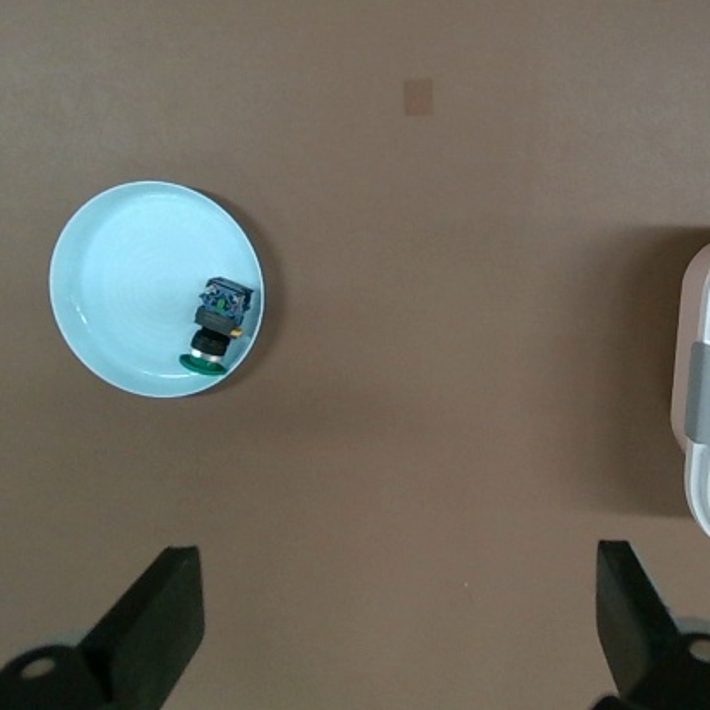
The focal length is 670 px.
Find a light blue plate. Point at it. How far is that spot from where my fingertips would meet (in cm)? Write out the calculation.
Where the fingertips would meet: pixel (404, 555), depth: about 16.4 cm
Light blue plate: pixel (135, 256), depth: about 57.6 cm
Ahead = object depth - fingertip depth = 57.6 - 16.4 = 41.2 cm
Right of the fingertips: about -25.8 cm
Down from the fingertips: about -10.2 cm
Total distance = sqrt(ahead^2 + right^2 + down^2) = sqrt(41.2^2 + (-25.8)^2 + (-10.2)^2) = 49.7 cm
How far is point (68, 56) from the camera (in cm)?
55.7
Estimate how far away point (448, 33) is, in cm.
54.5
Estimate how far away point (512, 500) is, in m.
0.600
